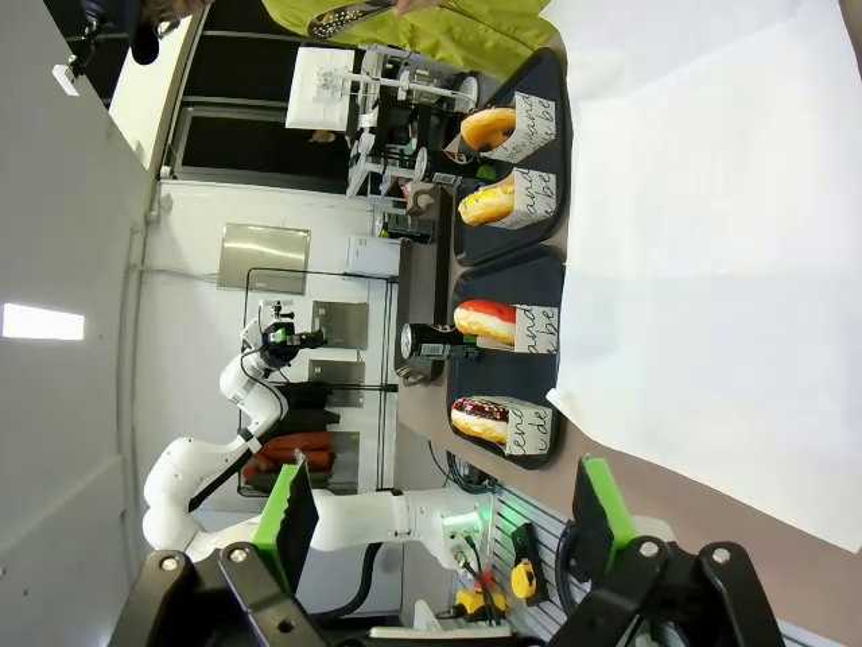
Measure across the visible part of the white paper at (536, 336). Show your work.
Real span ~ 4.9 cm
Edge pixels: (536, 306), (536, 353)
Apparent span = 353 - 306 = 47 px
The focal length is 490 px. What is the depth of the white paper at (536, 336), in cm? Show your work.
Depth = focal length * real span / apparent span = 490 * 4.9 / 47 = 51.1 cm
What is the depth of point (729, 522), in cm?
27.7
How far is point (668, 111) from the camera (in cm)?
32.8
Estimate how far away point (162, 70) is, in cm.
259.8
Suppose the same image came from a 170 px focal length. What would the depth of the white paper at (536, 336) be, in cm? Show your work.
Depth = focal length * real span / apparent span = 170 * 4.9 / 47 = 17.7 cm
